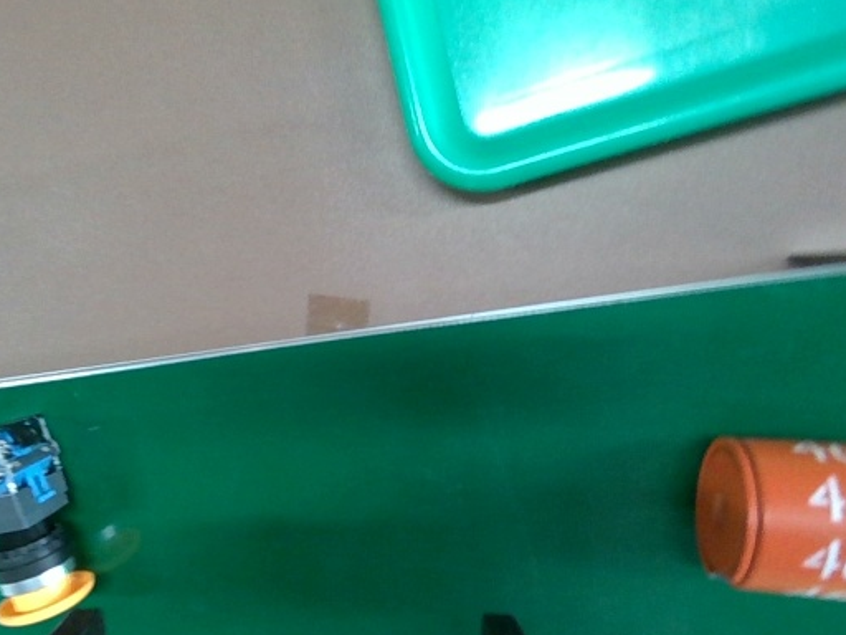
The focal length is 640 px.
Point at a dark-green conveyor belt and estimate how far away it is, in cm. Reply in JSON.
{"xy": [387, 495], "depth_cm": 23.7}
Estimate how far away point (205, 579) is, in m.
0.26
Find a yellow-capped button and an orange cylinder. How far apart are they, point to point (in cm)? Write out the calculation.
Yellow-capped button: pixel (10, 523), depth ≈ 24.5 cm
Orange cylinder: pixel (785, 533), depth ≈ 17.3 cm
Gap across the image ≈ 24.9 cm
Depth gap = 24.5 − 17.3 = 7.2 cm
Total distance = √(gap across the image² + depth gap²) = √(24.9² + 7.2²) = 25.9 cm
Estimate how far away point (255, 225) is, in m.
0.30
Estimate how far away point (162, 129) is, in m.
0.30
